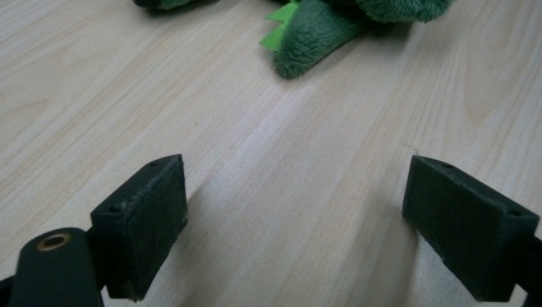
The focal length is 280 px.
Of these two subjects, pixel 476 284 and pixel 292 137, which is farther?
pixel 292 137

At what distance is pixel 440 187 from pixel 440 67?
92 mm

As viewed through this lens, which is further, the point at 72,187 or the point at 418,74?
the point at 418,74

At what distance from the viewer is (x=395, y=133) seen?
120 mm

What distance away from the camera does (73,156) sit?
0.374ft

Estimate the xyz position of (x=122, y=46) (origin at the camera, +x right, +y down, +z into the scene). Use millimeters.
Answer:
(-78, -56, 144)

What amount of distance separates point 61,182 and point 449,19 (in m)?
0.207

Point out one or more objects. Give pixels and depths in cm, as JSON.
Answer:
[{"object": "toy", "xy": [313, 32], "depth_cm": 12.6}]

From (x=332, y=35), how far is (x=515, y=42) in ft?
0.333

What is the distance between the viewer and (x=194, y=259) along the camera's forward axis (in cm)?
9.6

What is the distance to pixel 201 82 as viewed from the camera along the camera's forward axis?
133 millimetres

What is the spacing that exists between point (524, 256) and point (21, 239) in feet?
0.485

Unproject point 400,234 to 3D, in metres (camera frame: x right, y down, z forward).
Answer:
(0.047, 0.029, 0.100)

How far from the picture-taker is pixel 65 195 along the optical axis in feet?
0.350

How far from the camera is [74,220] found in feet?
0.335

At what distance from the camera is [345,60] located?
13.9 cm

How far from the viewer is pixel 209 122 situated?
12.2 centimetres
